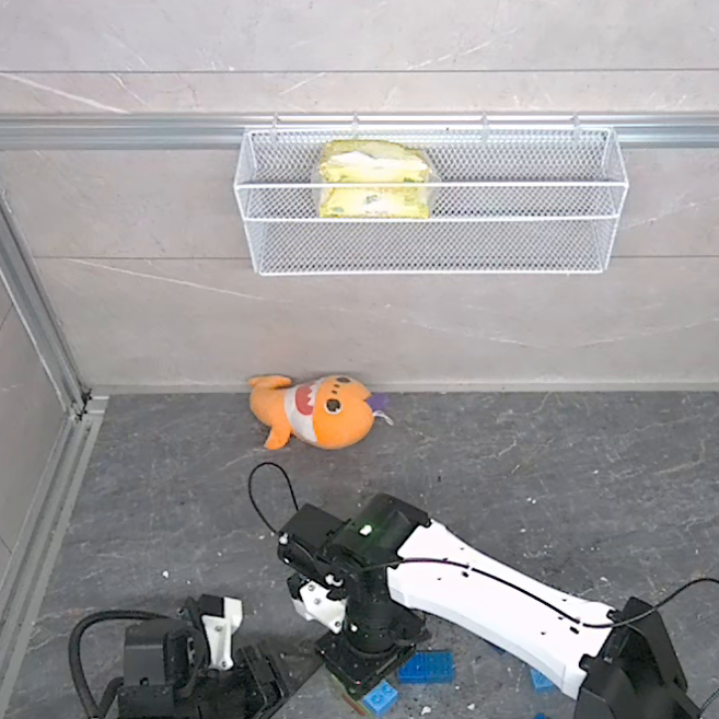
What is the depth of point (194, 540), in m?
1.07
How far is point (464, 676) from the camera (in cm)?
93.7
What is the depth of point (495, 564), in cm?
64.5
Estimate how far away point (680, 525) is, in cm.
107.7
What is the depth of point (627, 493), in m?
1.11
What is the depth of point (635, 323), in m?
1.18
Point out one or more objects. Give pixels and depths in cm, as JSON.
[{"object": "orange plush fish toy", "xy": [334, 413], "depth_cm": 108.4}, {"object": "blue small lego brick", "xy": [427, 667], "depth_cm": 92.8}]
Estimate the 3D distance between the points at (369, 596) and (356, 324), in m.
0.58
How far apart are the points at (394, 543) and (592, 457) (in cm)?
56.1
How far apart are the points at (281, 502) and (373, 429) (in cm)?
16.6
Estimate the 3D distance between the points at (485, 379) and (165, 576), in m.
0.57
